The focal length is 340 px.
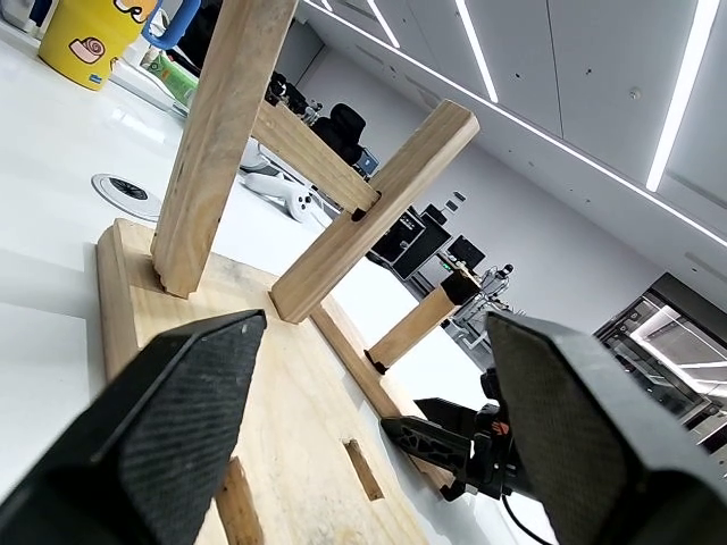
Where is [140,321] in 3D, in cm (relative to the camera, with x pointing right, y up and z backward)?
(-10.8, -1.2, -16.2)

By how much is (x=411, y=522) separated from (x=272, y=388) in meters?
0.11

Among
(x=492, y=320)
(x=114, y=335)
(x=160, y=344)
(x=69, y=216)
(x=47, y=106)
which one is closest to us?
(x=160, y=344)

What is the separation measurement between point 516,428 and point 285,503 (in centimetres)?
10.8

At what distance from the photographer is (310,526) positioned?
143 millimetres

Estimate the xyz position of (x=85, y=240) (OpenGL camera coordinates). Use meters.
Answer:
(-0.177, 0.035, -0.214)

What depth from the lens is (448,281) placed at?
0.31 meters

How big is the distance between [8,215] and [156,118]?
16.45 inches

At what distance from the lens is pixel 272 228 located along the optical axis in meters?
0.49

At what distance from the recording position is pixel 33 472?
0.04m

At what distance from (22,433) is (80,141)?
29.7 cm

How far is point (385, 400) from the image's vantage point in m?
0.30

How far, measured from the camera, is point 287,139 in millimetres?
194

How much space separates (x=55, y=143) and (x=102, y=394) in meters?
0.33

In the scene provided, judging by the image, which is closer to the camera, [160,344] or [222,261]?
[160,344]

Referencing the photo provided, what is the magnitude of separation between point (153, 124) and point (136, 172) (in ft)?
0.69

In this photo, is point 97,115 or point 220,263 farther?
point 97,115

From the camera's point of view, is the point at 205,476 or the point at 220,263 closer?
the point at 205,476

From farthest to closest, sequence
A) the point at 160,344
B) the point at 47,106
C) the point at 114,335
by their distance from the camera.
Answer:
the point at 47,106 → the point at 114,335 → the point at 160,344

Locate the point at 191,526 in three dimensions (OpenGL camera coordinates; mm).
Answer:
(-33, -42, -63)

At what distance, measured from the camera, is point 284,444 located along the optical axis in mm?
167

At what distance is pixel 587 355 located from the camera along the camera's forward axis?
0.06 m

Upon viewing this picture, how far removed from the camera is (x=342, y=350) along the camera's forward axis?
32.5 centimetres
